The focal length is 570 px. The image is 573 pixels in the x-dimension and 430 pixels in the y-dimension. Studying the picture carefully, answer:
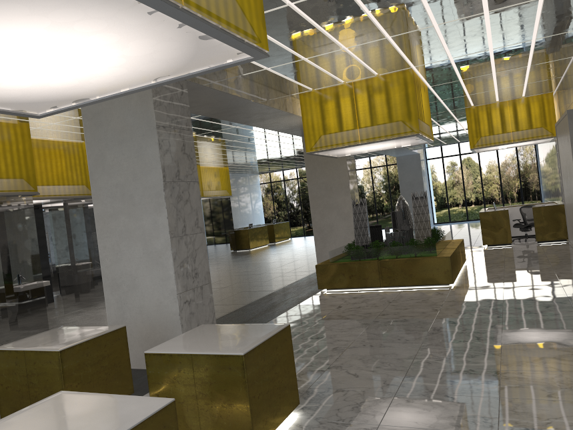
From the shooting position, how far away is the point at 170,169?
398 inches

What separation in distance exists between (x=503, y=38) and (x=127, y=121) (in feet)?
30.1

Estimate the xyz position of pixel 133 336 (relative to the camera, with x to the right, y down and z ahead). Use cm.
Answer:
(-281, 225, 1019)

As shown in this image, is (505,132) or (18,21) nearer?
(18,21)

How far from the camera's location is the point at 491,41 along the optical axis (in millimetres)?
14820

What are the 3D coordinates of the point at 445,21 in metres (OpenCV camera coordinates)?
(3.02, -3.78, 12.14)

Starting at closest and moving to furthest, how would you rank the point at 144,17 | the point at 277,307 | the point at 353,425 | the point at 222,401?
the point at 144,17 < the point at 222,401 < the point at 353,425 < the point at 277,307

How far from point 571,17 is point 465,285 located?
22.5 ft

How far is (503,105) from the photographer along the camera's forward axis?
1015 inches

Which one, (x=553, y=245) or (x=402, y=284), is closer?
(x=402, y=284)

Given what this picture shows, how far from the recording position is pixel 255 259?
32230 mm

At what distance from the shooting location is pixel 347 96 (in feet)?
54.8

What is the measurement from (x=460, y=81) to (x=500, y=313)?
947cm

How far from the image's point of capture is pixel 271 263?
28.5 meters

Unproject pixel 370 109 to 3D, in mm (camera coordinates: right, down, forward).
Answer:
(2216, -2883, 16543)

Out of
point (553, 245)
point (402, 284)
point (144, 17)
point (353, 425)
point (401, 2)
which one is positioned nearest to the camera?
point (144, 17)

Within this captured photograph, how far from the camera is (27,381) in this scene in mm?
7163

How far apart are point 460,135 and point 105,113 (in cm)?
3308

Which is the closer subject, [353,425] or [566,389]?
[353,425]

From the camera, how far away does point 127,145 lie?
32.8 ft

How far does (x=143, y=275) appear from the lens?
396 inches

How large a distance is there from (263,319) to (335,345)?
3.47m

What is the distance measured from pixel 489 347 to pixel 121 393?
5988mm
